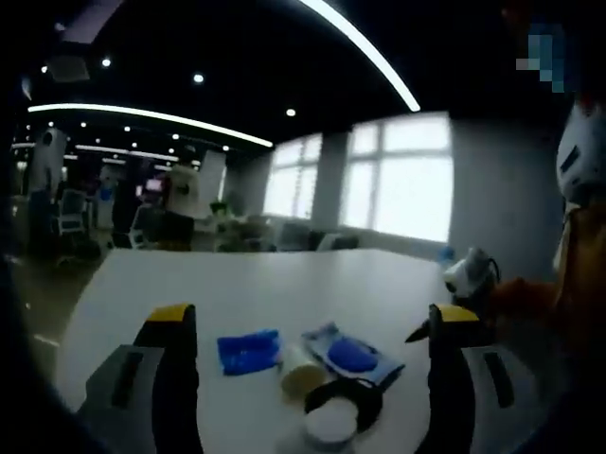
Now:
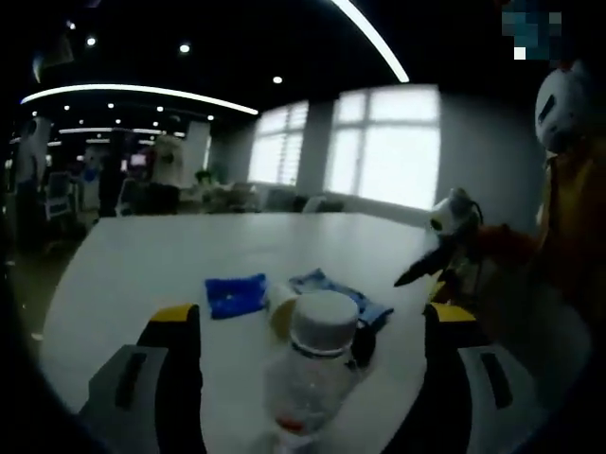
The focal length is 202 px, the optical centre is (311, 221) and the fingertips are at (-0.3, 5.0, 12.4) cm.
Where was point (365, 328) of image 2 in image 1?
[373, 389]
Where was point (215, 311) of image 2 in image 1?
[227, 368]
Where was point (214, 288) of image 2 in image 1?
[226, 346]
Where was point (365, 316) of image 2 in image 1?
[374, 373]
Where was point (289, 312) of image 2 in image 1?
[301, 376]
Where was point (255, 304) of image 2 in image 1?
[267, 360]
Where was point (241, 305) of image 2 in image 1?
[254, 363]
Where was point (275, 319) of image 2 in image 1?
[287, 382]
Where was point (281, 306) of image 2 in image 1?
[293, 372]
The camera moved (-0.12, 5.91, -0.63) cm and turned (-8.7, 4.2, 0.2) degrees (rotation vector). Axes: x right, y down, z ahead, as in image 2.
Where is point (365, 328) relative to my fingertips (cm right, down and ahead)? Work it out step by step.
Same point in image 1: (373, 389)
Lens distortion: too large to triangulate
Depth ≈ 27.5 cm
Right of the camera ≈ 8.6 cm
Down from the camera ≈ 16.7 cm
Offset = (right, down, depth) - fingertips = (8.6, 16.7, 27.5) - (-0.3, 5.0, 12.4) = (8.9, 11.7, 15.1) cm
If I closed now, would that point be between the fingertips? no
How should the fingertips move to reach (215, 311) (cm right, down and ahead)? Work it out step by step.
Same point in image 1: (227, 368)
Lens distortion: too large to triangulate
Depth ≈ 28.0 cm
Right of the camera ≈ -15.7 cm
Down from the camera ≈ 14.7 cm
Offset = (right, down, depth) - fingertips = (-15.7, 14.7, 28.0) - (-0.3, 5.0, 12.4) = (-15.4, 9.7, 15.6) cm
If I closed now, would that point be between the fingertips? no
